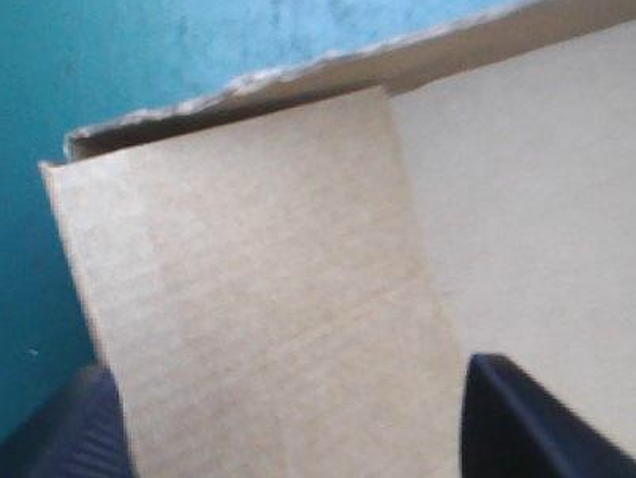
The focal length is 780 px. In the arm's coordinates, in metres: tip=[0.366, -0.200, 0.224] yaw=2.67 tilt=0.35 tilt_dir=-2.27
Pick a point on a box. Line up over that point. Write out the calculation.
Box: at (549, 181)
Going straight down, the gripper lands at: (253, 295)
Offset right in the picture ≈ 0.102 m
Offset up in the picture ≈ 0.037 m
Picture right, in the arm's axes = (cos(yaw), sin(yaw)) = (cos(2.67), sin(2.67)) = (-0.891, 0.454)
Picture up, in the arm's axes = (-sin(yaw), cos(yaw)) = (-0.454, -0.891)
Move = offset right × picture right + offset up × picture up = 0.102 × (-0.891, 0.454) + 0.037 × (-0.454, -0.891) = (-0.108, 0.013) m
Target = tip + move = (0.366, -0.200) + (-0.108, 0.013) = (0.258, -0.187) m
Distance to move = √((-0.108)² + 0.013²) = 0.109 m
Lined up already (within 0.02 m)? 0.109 ≥ 0.02, so no
